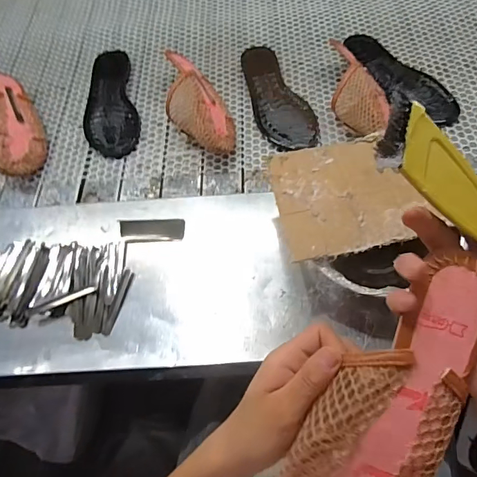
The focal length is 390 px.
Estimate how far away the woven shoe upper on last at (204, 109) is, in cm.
66.5
